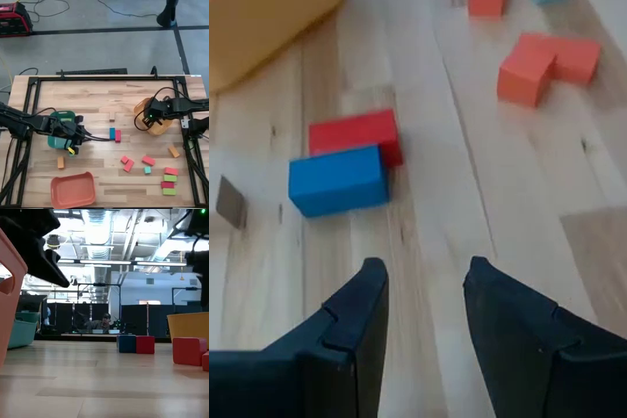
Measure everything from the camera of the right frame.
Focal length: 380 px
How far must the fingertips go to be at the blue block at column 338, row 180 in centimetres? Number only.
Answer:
13.9
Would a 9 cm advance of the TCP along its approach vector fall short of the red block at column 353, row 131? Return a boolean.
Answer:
True
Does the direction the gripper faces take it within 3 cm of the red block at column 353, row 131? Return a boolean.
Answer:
False
